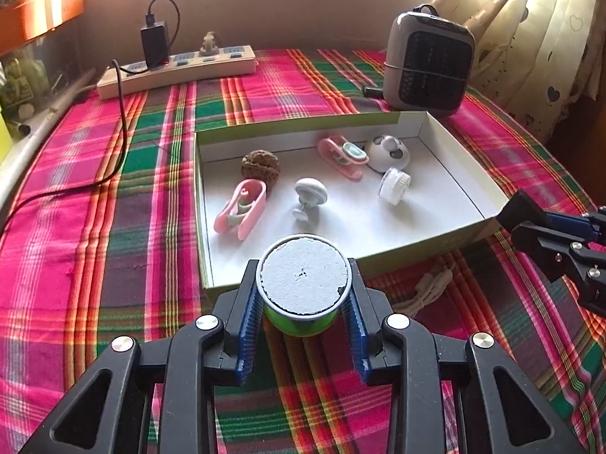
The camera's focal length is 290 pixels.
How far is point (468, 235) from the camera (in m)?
0.185
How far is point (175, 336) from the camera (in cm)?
6.9
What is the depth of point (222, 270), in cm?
17.6
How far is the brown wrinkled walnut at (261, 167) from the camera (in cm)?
23.1
